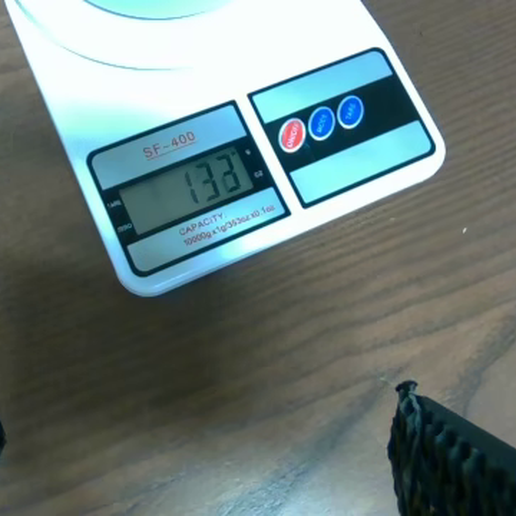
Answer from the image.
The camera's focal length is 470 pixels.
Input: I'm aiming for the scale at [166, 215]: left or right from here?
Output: Left for the scale at [166, 215].
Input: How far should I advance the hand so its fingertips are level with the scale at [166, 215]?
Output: About 10.4 cm, forward only.
